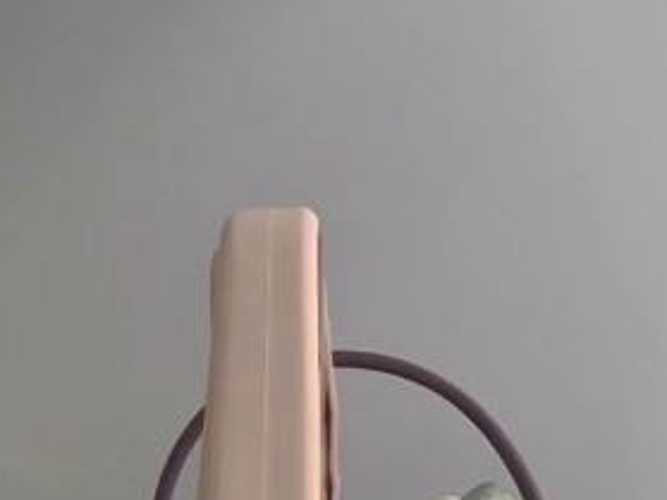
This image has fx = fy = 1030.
Please report the distance between the lens and the point at (178, 166). No need to be exact.
0.83 meters
Estimate, in the real 3D scene, the distance from the pink soft phone case at (261, 422) to the point at (378, 194). No need to be exact.
0.74 meters
nearer the camera? the point at (323, 132) or the pink soft phone case at (261, 422)
The pink soft phone case at (261, 422)
What's the depth of the point at (378, 194) in this frame? No need to be exact.
0.84 meters
